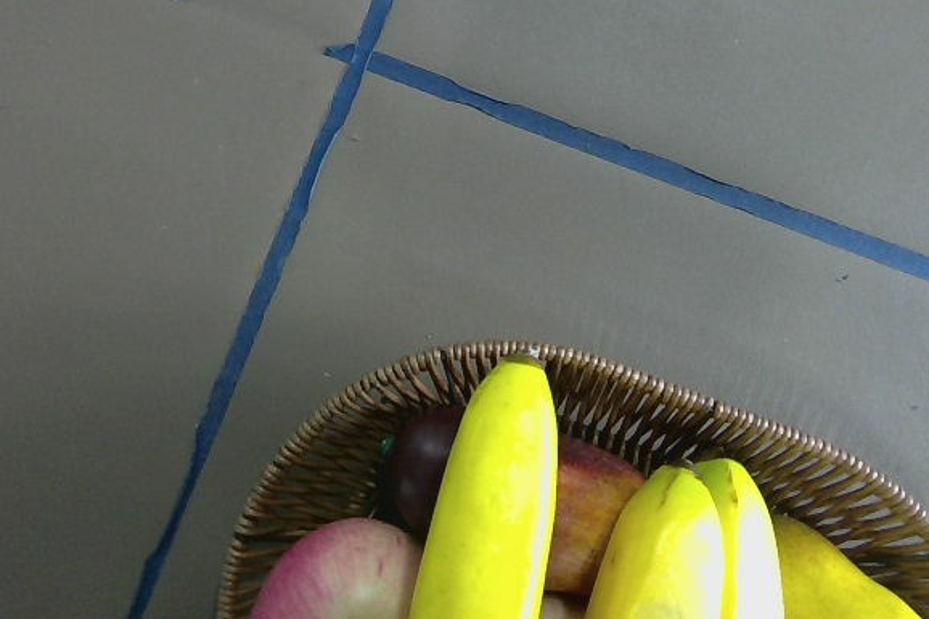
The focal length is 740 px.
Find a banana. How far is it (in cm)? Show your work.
Position in the image: (487, 542)
Edges: (440, 487), (553, 505)
Span in the image = √((553 - 440)² + (505 - 487)²) = 114 px
Actual span ≈ 3.8 cm
Distance = focal length × actual span / span in the image = 740 × 3.8 / 114 = 24.7 cm
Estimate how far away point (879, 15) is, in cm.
33.9
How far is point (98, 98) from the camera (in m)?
0.360
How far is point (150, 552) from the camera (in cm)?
34.7
